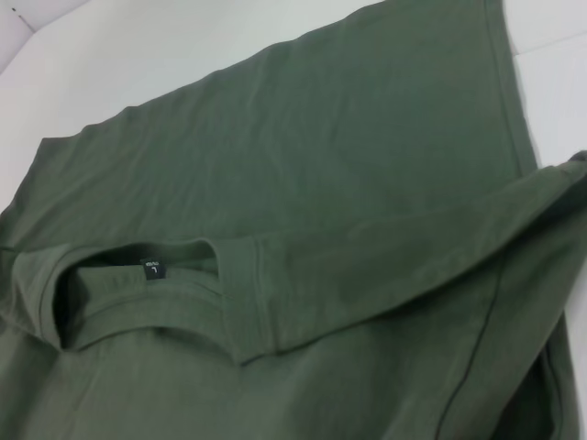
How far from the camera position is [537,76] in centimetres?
33.2

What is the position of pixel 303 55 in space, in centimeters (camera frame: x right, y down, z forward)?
(0.4, -14.8, 49.4)

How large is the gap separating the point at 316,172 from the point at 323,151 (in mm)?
20

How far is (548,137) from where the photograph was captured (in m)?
0.299

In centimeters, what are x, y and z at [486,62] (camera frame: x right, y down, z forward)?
(12.1, -10.3, 36.2)

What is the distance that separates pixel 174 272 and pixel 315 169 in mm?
121

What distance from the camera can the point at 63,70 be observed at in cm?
85.4

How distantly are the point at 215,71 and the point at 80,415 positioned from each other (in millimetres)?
360

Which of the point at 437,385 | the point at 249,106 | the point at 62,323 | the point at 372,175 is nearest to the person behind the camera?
the point at 437,385

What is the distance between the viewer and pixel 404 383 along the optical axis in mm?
248

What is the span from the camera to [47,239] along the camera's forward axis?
0.513m

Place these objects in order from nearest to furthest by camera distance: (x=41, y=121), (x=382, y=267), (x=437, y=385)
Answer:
(x=437, y=385)
(x=382, y=267)
(x=41, y=121)

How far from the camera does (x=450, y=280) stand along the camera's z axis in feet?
0.863

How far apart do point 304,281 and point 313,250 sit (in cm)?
2.2

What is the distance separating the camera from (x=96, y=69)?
2.558 ft

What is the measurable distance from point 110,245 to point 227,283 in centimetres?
15.0

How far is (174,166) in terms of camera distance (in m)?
0.487

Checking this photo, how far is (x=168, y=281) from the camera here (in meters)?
0.383

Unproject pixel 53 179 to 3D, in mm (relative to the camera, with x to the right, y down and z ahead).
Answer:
(-262, -46, 598)

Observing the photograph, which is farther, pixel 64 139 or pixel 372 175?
pixel 64 139

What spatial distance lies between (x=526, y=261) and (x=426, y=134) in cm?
11.8

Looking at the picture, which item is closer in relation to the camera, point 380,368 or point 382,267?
point 380,368

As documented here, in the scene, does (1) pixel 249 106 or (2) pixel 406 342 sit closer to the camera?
(2) pixel 406 342
